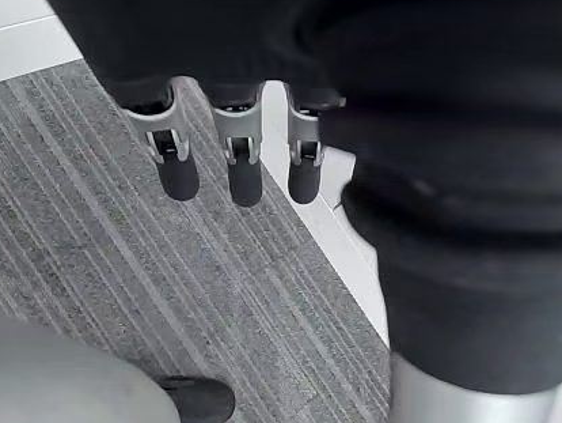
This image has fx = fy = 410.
> how much farther is the spot at <283, 410> compared to the spot at <398, 229>
(in centimeters)
51.3
> how much farther is the spot at <288, 325> compared to the spot at <550, 163>
(in centimeters)
57.0
> how much farther is the spot at <78, 98> compared to the spot at <350, 143>
(in centimeters)
56.7
> Depth reading at the spot at <182, 327> in centimeters?
57.1
